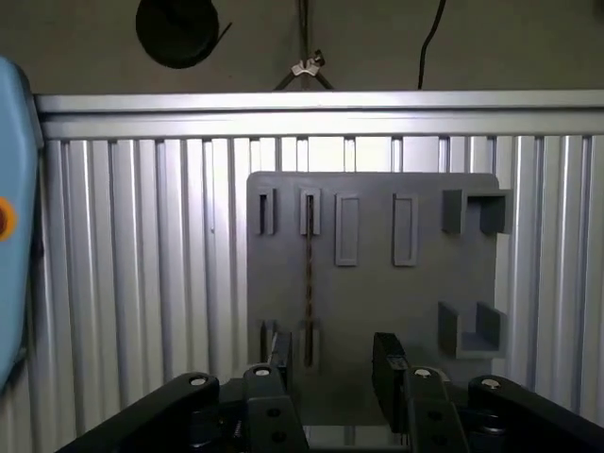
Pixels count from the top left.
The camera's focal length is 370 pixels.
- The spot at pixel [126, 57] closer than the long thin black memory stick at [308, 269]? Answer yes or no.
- no
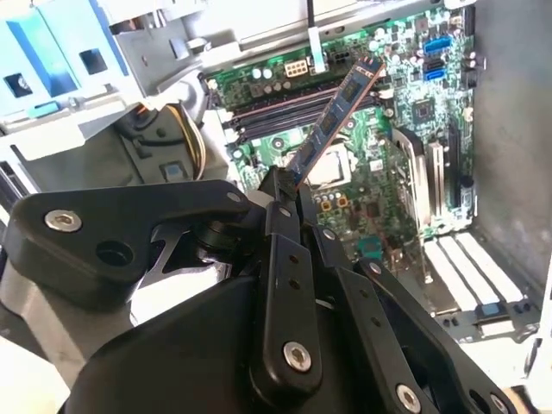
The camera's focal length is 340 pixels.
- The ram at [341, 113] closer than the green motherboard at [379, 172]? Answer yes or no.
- yes
